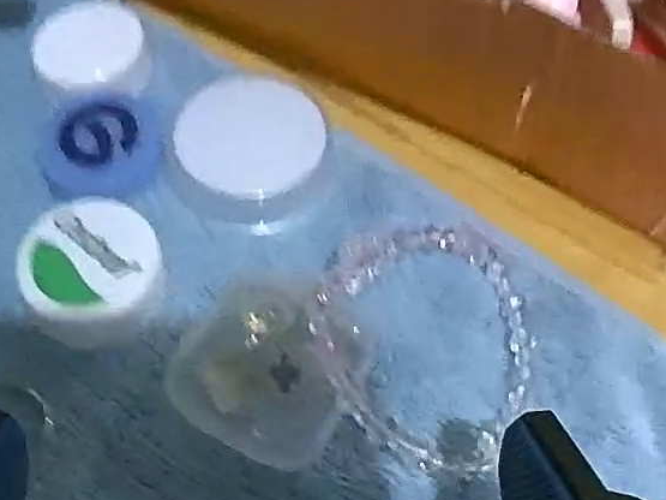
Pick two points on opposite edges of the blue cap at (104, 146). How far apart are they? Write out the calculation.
Real size: about 3.0 cm
Endpoints: (39, 148), (162, 146)
Size in pixels = sqrt((162 - 39)^2 + (148 - 146)^2) = 123 px
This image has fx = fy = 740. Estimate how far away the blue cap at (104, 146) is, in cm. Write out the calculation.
Depth = focal length * real size / size in pixels = 740 * 3.0 / 123 = 18.0 cm
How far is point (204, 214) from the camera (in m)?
0.169
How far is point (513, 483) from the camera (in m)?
0.107
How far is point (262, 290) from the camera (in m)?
0.159
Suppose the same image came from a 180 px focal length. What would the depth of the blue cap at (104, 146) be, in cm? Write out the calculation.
Depth = focal length * real size / size in pixels = 180 * 3.0 / 123 = 4.4 cm
